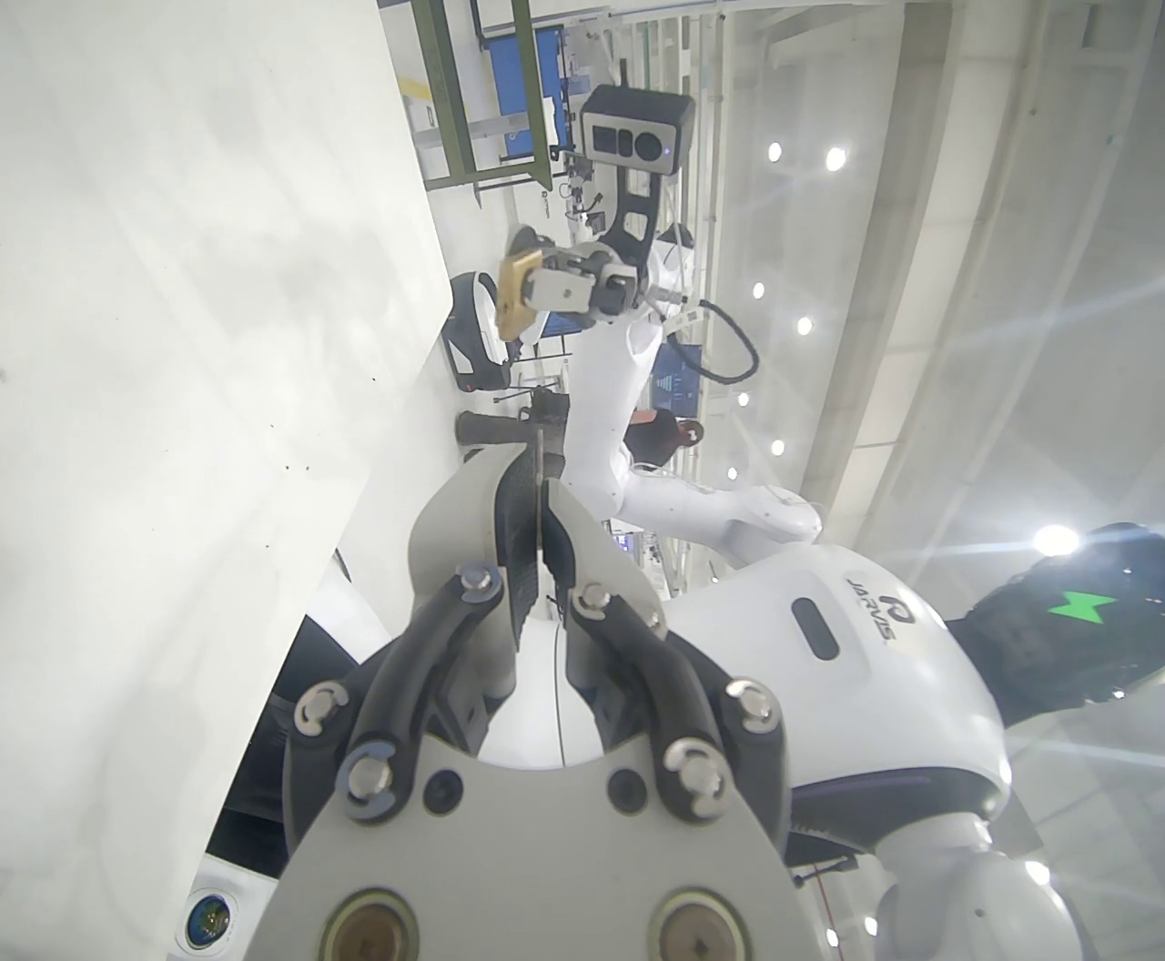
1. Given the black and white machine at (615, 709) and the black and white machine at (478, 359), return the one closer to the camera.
black and white machine at (615, 709)
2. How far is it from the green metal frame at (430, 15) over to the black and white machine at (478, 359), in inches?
62.1
